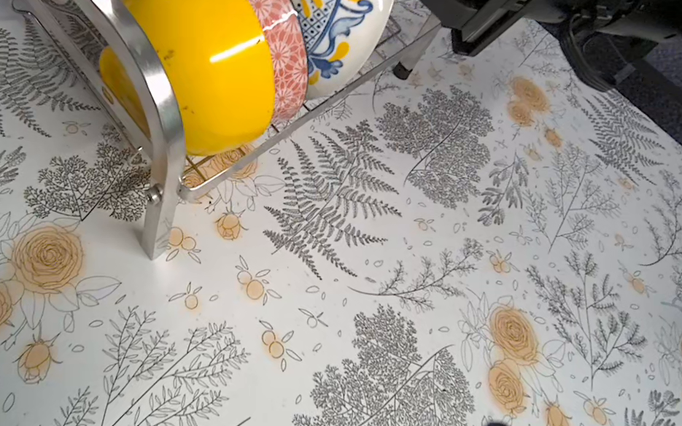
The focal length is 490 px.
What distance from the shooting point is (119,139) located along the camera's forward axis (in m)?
0.322

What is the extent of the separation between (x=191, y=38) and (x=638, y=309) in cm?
43.1

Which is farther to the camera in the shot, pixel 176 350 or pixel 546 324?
pixel 546 324

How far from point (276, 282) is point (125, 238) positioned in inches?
4.06

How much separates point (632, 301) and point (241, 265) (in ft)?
1.126

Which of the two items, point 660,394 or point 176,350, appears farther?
point 660,394

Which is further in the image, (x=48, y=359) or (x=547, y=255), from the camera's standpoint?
(x=547, y=255)

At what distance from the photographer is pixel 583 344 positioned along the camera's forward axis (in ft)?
1.431

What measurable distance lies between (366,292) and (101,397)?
0.611ft

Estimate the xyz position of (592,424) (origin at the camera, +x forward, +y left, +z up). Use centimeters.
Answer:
(39.9, -16.4, -13.4)

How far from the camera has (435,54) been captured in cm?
55.1

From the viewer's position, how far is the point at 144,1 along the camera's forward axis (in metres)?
0.226

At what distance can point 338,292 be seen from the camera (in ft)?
1.151

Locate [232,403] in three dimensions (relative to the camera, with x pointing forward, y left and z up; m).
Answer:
(0.281, 0.063, -0.101)

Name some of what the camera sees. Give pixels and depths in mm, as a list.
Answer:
- pink bowl (268,6): 244 mm

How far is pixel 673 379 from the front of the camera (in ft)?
1.511

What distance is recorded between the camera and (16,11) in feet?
1.076

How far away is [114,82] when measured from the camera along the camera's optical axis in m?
0.248
